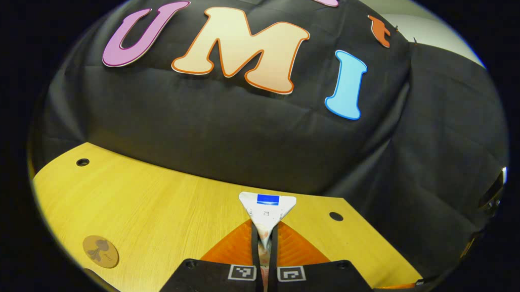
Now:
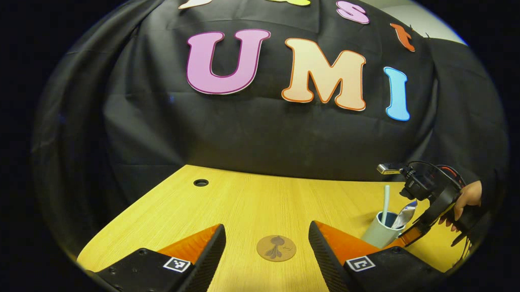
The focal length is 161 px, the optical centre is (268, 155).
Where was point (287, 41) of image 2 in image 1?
[208, 9]
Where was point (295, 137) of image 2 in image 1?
[181, 120]
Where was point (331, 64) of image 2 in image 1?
[254, 33]
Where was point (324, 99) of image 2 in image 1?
[228, 73]
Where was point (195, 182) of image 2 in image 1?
[78, 161]
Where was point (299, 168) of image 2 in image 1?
[186, 162]
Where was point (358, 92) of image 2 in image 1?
[285, 70]
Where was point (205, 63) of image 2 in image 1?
[120, 37]
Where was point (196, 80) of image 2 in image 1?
[106, 53]
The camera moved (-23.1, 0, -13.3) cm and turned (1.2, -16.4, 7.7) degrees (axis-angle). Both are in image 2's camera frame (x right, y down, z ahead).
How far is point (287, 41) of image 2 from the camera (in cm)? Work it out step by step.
Match in image 1: (208, 9)
Lens distortion: too large to triangulate
Depth ≈ 44.0 cm
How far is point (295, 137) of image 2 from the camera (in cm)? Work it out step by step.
Match in image 1: (181, 120)
Lens distortion: too large to triangulate
Depth ≈ 58.5 cm
